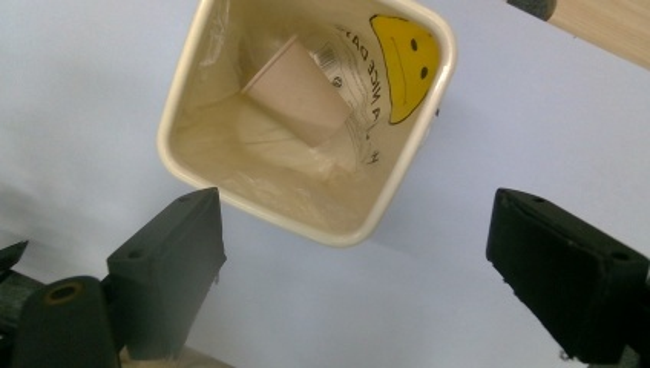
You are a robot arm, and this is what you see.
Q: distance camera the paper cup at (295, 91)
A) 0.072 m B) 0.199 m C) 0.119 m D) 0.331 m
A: D
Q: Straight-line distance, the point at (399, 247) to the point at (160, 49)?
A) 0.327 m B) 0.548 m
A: A
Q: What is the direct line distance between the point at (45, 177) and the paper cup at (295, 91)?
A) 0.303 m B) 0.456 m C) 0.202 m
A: A
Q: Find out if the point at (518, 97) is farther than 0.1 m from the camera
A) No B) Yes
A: B
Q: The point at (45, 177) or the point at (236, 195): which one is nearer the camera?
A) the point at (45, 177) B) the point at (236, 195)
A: B
